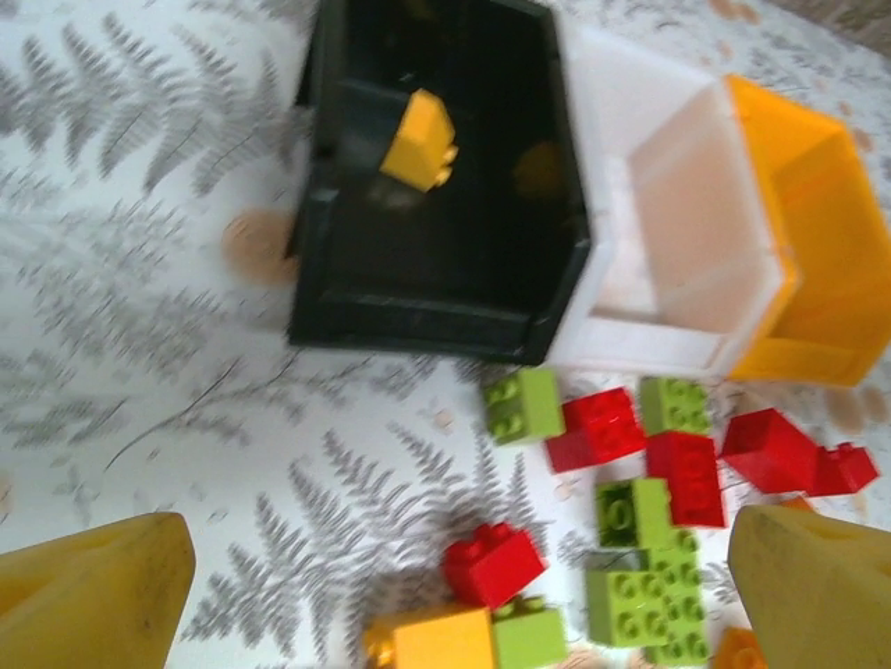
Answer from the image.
Right now, the black bin seen at <465, 268> is 0.212 meters from the gripper tips.
As shown by the wrist cam, the gripper reaches the orange-yellow brick seen at <450, 634> in aim by moving down.
The distance from the fingertips to the green brick seen at <524, 411> is 0.156 meters.
Compared with the jaws, the red lego seen at <487, 570> is off to the right.
The lateral offset of the orange-yellow brick seen at <450, 634> from the gripper fingertips is 0.002 meters to the left.
